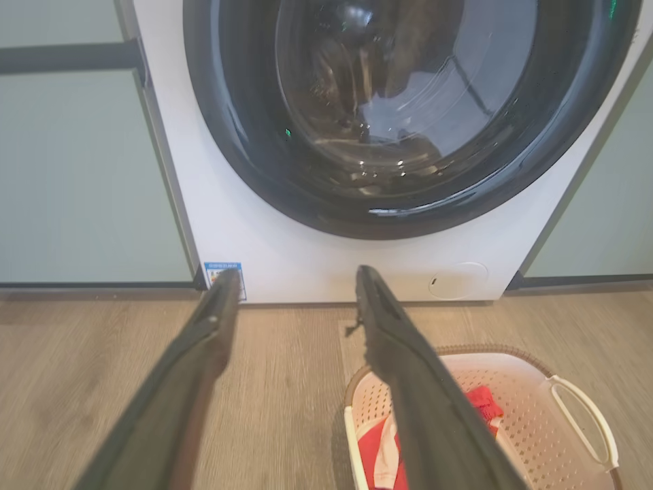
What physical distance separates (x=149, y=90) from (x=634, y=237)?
0.870 m

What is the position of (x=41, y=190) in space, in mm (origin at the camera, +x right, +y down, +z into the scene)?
(-438, -84, 477)

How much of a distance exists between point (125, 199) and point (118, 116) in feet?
0.454

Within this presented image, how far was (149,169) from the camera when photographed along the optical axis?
467 mm

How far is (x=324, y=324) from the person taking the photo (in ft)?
2.242

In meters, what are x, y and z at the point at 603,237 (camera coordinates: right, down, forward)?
(0.520, -0.013, 0.642)

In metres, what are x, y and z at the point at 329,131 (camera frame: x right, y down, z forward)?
(0.004, -0.159, 0.462)

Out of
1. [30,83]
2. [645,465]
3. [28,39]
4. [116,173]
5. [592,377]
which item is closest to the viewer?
[28,39]

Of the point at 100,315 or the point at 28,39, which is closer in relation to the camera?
the point at 28,39

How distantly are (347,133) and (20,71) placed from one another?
1.369 ft

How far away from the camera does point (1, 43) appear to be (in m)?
0.340

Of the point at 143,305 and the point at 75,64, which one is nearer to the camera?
the point at 75,64

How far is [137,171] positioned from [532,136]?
1.773ft

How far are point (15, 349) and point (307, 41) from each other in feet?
2.553

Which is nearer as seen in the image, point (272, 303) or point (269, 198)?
point (269, 198)

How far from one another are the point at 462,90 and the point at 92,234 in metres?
0.615

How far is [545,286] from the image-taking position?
0.801m

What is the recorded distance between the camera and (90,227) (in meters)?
0.533

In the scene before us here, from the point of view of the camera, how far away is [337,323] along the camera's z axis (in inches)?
27.05

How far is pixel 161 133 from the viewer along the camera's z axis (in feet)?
1.416

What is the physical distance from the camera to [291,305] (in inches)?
28.23

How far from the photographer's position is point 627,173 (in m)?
0.547

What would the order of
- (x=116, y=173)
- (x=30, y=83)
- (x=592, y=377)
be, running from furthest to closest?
1. (x=592, y=377)
2. (x=116, y=173)
3. (x=30, y=83)
